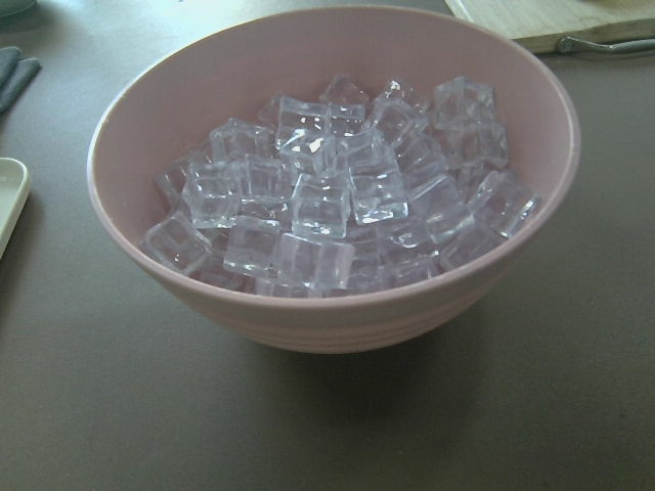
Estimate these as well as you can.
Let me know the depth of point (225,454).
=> 21.1cm or so.
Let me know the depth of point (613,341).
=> 23.1cm or so.
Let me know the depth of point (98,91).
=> 41.8cm or so.
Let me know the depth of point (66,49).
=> 47.7cm or so.
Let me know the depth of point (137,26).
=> 49.6cm or so.
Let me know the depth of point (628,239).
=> 26.8cm or so.
